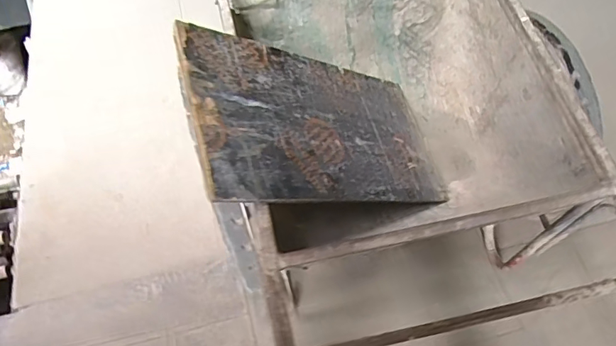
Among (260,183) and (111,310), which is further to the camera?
(111,310)

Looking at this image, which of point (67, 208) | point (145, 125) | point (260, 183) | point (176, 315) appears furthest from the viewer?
point (145, 125)

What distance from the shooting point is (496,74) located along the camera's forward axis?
118.3 centimetres

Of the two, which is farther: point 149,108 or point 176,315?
point 149,108

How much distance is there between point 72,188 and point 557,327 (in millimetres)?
1527

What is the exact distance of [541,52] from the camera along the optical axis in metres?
0.977

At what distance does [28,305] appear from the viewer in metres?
1.381

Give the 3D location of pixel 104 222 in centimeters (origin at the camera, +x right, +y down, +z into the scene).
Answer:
(-63.8, 15.7, 149.0)

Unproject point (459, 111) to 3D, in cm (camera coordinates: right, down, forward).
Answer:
(44.1, -17.9, 138.1)

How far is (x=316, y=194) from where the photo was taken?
0.900 meters

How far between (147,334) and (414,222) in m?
0.795

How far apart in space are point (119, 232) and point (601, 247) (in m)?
1.442

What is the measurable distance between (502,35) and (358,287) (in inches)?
31.09

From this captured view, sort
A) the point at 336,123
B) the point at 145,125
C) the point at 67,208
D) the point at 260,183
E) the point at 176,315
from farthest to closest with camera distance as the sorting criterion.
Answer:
the point at 145,125
the point at 67,208
the point at 176,315
the point at 336,123
the point at 260,183

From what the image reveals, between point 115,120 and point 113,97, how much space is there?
133 mm

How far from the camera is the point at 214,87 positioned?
0.863 metres

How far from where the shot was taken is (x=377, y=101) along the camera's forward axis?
4.051 ft

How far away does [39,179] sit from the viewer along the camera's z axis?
5.221 feet

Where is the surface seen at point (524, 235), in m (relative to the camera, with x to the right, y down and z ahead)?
(0.634, 0.184, 1.389)

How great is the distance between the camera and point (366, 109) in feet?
3.864

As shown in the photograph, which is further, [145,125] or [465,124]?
[145,125]

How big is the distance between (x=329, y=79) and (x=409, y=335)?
628 millimetres

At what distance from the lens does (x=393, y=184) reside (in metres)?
1.095
